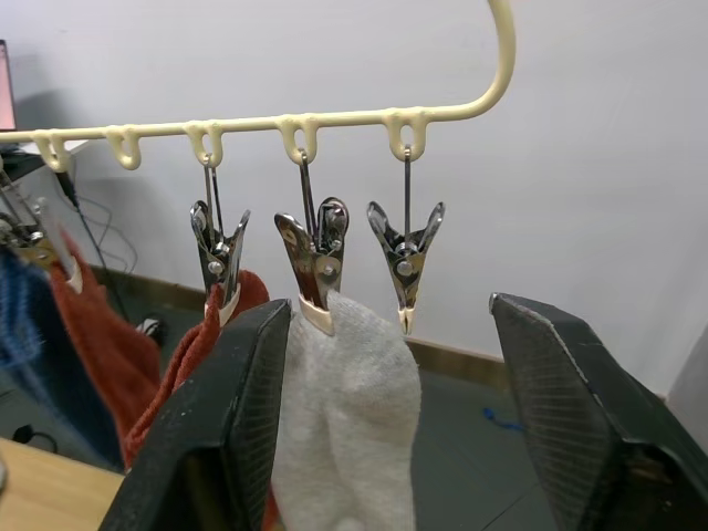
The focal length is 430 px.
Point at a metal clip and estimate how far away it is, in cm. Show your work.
Pixel: (315, 248)
Edge pixels: (282, 237), (343, 245)
Size in the image = √((343 − 282)² + (245 − 237)²) = 62 px
Real size ≈ 2.5 cm
Depth = focal length × real size / size in the image = 430 × 2.5 / 62 = 17.3 cm
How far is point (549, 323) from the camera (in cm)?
8.0
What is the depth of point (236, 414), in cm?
6.3
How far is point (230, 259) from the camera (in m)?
0.178
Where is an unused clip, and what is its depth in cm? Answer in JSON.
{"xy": [219, 251], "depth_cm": 17.5}
